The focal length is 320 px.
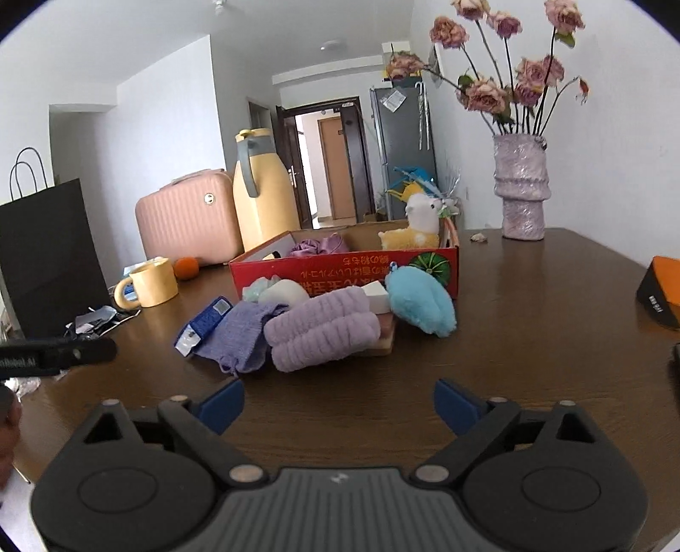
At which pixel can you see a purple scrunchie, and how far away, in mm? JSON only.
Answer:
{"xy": [318, 246], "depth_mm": 596}

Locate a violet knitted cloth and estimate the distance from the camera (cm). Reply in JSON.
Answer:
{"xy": [242, 335], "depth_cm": 30.7}

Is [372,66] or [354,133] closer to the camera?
[372,66]

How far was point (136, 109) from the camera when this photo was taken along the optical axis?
96.71 inches

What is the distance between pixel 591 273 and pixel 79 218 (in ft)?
3.355

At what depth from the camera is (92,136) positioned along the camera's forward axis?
8.458ft

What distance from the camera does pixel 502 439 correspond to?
7.6 cm

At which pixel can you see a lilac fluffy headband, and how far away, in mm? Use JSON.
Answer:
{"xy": [323, 330], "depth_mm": 256}

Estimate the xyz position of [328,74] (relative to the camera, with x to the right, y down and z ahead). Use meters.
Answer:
(-0.185, -3.423, 3.787)

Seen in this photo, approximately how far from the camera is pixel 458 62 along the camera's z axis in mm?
1340

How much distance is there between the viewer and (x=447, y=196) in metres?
2.238

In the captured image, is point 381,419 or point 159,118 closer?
point 381,419

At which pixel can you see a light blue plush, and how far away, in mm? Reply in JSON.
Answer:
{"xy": [421, 305], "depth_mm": 298}

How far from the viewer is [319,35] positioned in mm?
2659

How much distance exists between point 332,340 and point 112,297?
0.694 m

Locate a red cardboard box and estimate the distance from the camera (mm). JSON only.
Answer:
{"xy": [344, 271], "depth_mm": 414}

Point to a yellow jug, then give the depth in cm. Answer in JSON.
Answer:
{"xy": [263, 195], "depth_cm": 63.5}

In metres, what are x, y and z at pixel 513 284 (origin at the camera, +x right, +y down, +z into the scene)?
(0.253, -0.030, 0.415)

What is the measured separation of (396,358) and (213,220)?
2.003 ft

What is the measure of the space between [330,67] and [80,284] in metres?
4.642

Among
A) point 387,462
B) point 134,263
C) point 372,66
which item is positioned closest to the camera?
point 387,462

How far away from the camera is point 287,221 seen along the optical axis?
0.680m

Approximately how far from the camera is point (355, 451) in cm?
20.0
